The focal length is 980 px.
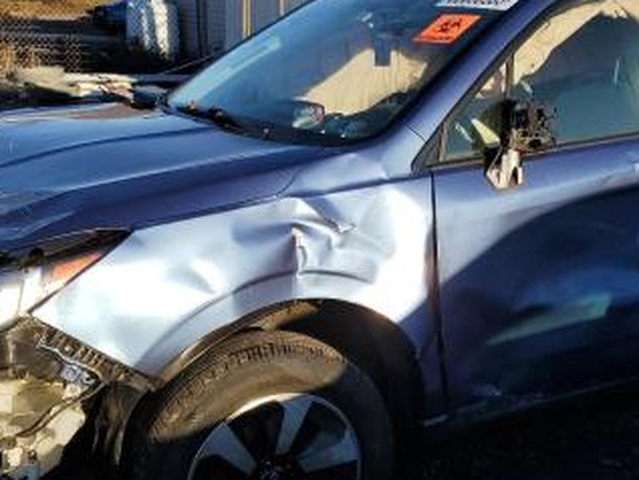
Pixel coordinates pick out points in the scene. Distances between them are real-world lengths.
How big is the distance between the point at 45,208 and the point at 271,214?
60cm

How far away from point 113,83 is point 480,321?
930 cm

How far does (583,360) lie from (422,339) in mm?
696

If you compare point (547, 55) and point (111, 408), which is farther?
point (547, 55)

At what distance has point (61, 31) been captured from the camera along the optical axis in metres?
22.3

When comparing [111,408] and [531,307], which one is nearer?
[111,408]

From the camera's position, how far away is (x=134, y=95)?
4.22m

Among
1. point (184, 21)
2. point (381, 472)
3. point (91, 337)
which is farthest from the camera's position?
point (184, 21)

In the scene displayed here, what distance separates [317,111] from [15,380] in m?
1.33

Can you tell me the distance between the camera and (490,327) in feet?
10.1

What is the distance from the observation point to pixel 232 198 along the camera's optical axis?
2.71 meters

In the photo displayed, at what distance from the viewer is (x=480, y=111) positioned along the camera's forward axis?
10.2ft

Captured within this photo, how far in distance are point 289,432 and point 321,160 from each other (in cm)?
79

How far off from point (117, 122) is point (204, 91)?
1.47ft

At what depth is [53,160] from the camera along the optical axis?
10.00ft

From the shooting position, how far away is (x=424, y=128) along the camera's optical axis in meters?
2.98

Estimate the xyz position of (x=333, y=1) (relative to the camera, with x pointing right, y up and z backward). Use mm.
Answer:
(62, 998, -4110)

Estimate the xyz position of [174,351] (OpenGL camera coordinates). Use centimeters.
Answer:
(-37, -29, -258)

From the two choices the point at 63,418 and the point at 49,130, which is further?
the point at 49,130

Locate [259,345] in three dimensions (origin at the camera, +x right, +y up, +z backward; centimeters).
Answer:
(-16, -29, -272)

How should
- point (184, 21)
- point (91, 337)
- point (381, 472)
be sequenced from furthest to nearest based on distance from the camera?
point (184, 21) > point (381, 472) > point (91, 337)

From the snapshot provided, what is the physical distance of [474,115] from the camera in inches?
122

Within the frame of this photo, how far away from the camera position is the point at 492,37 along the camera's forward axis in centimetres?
315
